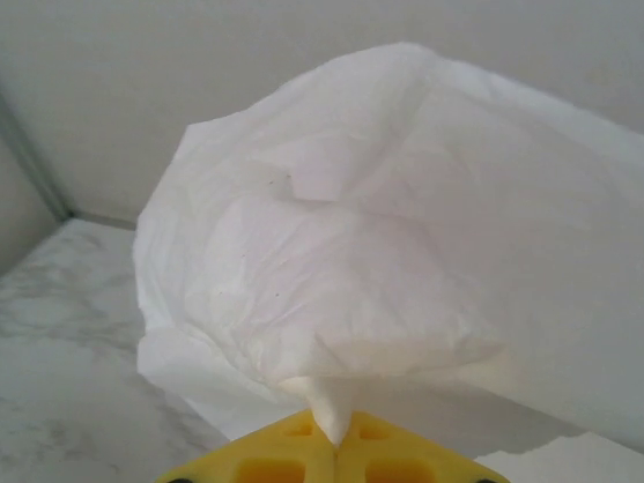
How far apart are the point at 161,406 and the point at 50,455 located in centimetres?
12.9

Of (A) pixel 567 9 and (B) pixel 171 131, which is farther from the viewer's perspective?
(B) pixel 171 131

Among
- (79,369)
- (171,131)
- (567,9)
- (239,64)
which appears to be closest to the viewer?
(567,9)

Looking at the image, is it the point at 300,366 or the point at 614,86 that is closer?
the point at 300,366

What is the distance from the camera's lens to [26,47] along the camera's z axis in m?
0.661

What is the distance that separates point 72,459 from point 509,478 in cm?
46.5

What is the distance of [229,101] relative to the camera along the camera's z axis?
1.891 ft

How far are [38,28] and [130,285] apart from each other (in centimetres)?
37.4

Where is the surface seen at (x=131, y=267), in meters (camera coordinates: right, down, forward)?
(-0.309, 0.043, 0.744)

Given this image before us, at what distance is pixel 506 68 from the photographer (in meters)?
0.427

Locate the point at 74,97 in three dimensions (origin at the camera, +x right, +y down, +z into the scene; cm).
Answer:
(-36.8, -21.4, 69.0)

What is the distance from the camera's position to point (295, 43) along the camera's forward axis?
0.491m

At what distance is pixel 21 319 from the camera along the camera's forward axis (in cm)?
68.7

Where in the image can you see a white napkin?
(402,243)

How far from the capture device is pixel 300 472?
0.227 feet

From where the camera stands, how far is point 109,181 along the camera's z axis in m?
0.803

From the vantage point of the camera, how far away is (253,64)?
20.72 inches

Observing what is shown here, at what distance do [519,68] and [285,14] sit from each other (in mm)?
238
